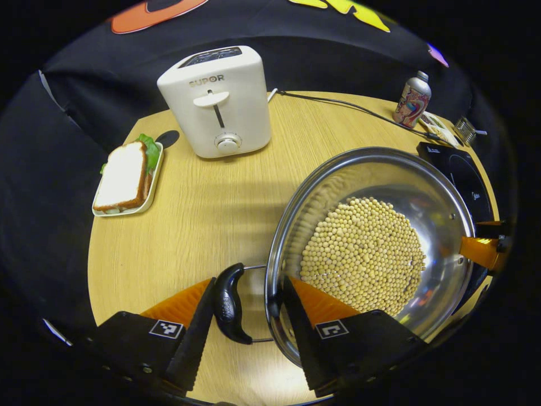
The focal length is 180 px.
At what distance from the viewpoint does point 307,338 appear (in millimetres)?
63

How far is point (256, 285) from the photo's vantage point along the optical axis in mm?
179

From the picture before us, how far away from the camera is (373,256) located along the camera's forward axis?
7.04 inches

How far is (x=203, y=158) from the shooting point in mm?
263

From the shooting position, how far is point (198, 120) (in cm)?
17.8

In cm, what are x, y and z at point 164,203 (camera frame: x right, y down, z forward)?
(-15.2, 0.0, 22.7)

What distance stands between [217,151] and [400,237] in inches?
10.96

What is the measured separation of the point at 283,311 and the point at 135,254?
215 mm

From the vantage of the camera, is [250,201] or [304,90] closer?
[250,201]

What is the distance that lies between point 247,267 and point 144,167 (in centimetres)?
21.8

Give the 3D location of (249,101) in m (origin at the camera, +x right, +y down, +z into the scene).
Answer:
(-0.021, -0.128, 0.171)

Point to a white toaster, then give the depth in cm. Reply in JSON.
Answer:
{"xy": [216, 101], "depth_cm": 14.9}

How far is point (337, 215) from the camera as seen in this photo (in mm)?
198

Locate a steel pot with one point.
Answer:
[437, 203]

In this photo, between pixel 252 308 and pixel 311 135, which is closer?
pixel 252 308

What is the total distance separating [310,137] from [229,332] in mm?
308

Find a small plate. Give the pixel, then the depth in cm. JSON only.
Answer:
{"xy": [154, 180], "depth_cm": 22.9}

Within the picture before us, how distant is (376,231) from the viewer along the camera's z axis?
0.628 feet

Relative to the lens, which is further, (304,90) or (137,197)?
(304,90)

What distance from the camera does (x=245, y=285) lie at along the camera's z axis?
0.585 ft
